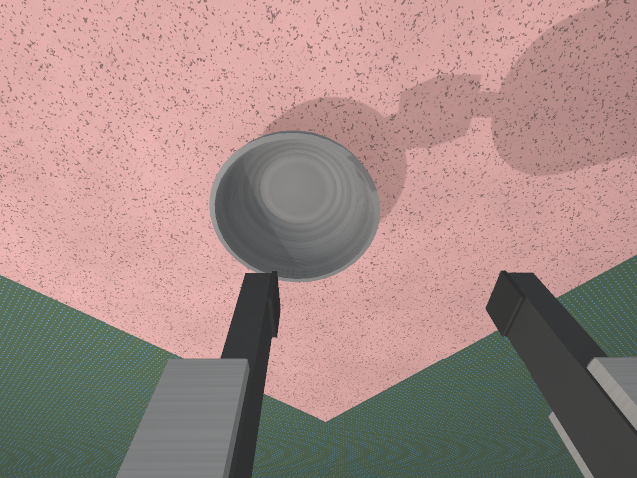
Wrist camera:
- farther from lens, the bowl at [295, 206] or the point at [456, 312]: the point at [456, 312]
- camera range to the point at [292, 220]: 227mm
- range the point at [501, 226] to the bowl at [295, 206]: 154mm
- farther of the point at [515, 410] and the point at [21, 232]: the point at [515, 410]
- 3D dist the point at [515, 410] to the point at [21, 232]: 2839mm
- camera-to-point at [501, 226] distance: 236mm
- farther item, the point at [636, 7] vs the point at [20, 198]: the point at [20, 198]
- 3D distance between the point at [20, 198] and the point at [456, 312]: 355mm
